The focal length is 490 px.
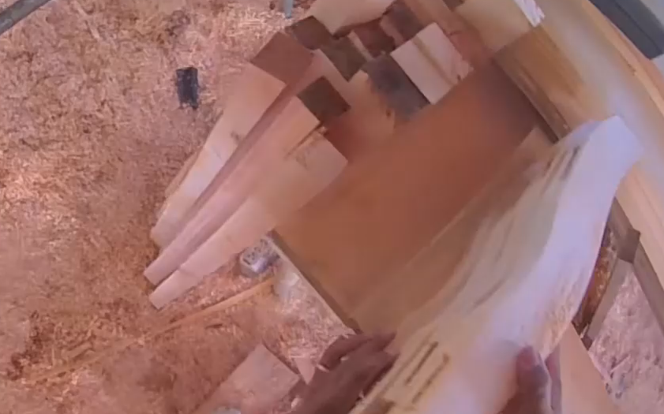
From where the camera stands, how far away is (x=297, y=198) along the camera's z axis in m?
0.559

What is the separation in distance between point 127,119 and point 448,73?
50.56 inches

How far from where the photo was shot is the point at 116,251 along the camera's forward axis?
4.664ft

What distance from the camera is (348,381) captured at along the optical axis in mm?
441

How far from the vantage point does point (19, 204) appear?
4.445 ft

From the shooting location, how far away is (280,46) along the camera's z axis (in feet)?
1.805

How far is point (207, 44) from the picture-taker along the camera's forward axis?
1735 millimetres

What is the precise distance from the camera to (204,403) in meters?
1.302

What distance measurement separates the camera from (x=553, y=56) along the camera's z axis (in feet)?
2.098

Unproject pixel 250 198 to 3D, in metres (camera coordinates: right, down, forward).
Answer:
(-0.112, -0.012, 0.665)

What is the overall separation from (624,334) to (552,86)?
1732 mm

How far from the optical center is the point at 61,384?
1.215 metres

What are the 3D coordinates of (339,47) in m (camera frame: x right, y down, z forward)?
(0.016, -0.191, 0.567)

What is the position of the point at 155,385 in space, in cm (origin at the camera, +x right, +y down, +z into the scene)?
(-50.8, 53.2, 129.7)

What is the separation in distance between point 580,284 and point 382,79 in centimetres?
29.2
